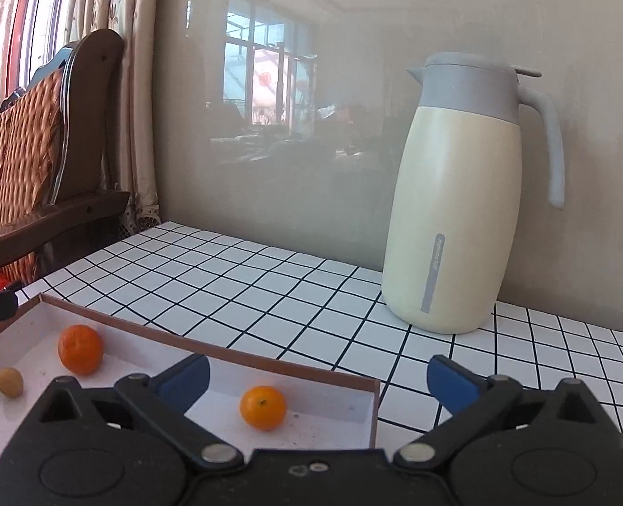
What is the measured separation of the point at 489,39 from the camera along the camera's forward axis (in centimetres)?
31.3

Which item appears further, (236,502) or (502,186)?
(502,186)

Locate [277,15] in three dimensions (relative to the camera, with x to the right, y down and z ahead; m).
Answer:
(-0.053, -0.370, 0.423)

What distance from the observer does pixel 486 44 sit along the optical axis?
318 mm

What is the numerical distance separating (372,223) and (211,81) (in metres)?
0.369

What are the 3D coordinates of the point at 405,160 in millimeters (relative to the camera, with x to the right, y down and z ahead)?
(91, -92, 314)

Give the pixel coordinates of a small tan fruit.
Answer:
(10, 382)

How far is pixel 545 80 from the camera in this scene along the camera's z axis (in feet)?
0.976

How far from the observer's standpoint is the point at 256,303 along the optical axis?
0.365 metres

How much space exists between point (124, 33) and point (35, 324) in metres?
0.575

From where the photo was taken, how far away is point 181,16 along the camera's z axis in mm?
492

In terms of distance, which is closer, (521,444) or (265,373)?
(521,444)

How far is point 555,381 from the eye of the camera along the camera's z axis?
0.244 m

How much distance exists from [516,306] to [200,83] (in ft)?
2.008

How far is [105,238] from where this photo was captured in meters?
0.579

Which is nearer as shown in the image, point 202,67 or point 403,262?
point 403,262

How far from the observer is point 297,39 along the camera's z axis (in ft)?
1.397

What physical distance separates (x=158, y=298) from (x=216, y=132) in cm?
32.0
